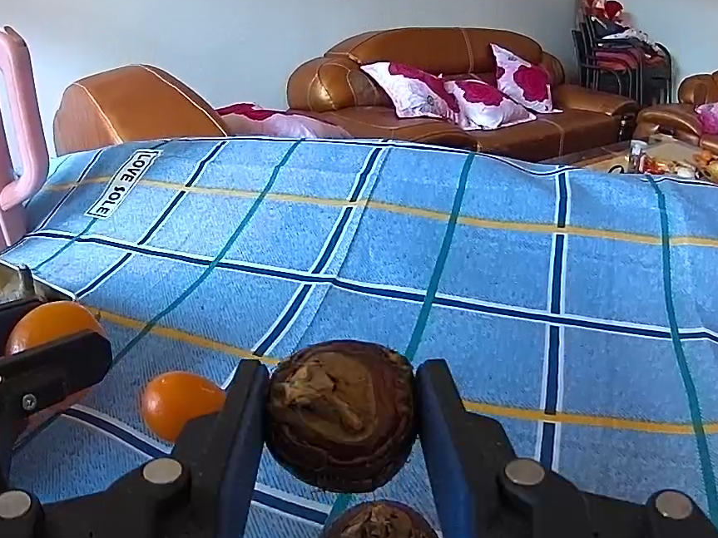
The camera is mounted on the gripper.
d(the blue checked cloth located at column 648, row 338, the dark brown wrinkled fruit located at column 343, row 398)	0.235 meters
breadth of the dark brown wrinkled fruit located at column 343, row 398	0.032 meters
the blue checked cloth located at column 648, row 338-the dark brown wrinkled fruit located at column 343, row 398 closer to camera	The dark brown wrinkled fruit
